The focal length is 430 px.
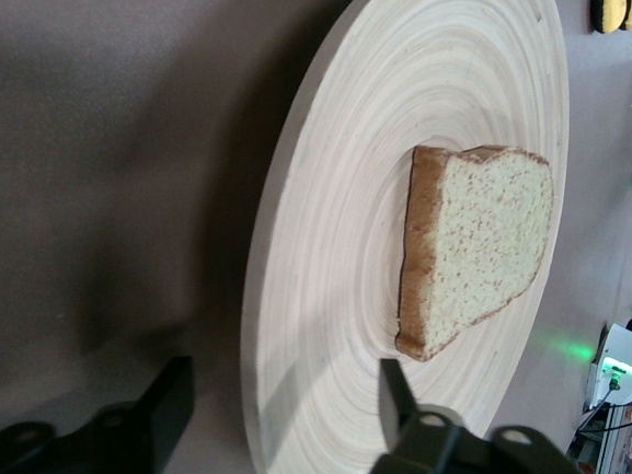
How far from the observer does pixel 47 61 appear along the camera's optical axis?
108 mm

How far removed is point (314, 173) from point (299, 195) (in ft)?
0.045

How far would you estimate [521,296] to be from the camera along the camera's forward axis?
32.8 centimetres

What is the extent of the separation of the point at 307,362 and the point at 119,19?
0.448 feet

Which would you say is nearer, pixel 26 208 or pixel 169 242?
pixel 26 208

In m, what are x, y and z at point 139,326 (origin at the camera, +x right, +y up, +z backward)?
(-0.059, -0.030, -0.142)

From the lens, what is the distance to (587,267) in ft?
2.352

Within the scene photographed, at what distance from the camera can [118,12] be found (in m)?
0.118

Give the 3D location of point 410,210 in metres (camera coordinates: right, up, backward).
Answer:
(0.050, 0.014, -0.227)

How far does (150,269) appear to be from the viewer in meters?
0.141

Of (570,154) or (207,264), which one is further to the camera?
(570,154)

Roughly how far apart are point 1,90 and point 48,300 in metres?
0.057

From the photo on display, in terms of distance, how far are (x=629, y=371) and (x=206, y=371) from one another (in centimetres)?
119.3

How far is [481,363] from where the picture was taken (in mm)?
315

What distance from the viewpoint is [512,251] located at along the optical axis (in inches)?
11.21

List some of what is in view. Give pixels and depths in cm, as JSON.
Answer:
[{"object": "bread", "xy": [478, 243], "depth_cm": 25.4}, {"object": "plate", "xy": [352, 239], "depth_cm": 19.4}]

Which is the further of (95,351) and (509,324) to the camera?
(509,324)

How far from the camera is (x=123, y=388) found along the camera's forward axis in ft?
0.467
